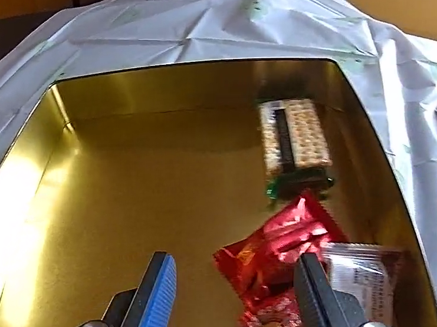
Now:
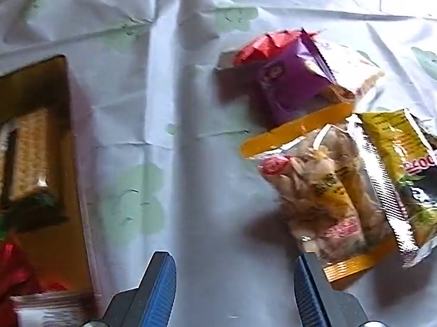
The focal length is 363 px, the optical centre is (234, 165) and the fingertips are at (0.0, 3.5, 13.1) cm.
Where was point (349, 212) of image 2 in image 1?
out of view
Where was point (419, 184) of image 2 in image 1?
out of view
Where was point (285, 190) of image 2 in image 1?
out of view
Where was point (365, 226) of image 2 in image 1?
out of view
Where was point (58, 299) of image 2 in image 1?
[366, 252]
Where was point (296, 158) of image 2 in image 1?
out of view
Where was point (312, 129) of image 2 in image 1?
out of view
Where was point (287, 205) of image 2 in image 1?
out of view
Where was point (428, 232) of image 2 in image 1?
out of view
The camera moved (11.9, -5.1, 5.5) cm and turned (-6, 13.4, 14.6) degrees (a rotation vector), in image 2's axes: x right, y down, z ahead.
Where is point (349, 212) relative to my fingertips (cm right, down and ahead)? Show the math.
In image 1: out of view, so can't triangulate
Depth by eye ≈ 19.4 cm
Right of the camera ≈ 6.4 cm
Down from the camera ≈ 2.6 cm
From the fingertips = (right, down, depth) − fingertips = (6.4, 2.6, 19.4) − (0.0, 3.5, 13.1) = (6.4, -0.9, 6.3) cm
Is that point where the fingertips would close? no
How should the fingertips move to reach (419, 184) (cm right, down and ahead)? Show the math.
In image 1: out of view, so can't triangulate
Depth by eye ≈ 19.4 cm
Right of the camera ≈ 10.9 cm
Down from the camera ≈ 1.1 cm
From the fingertips = (right, down, depth) − fingertips = (10.9, 1.1, 19.4) − (0.0, 3.5, 13.1) = (10.9, -2.4, 6.3) cm
Is that point where the fingertips would close? no
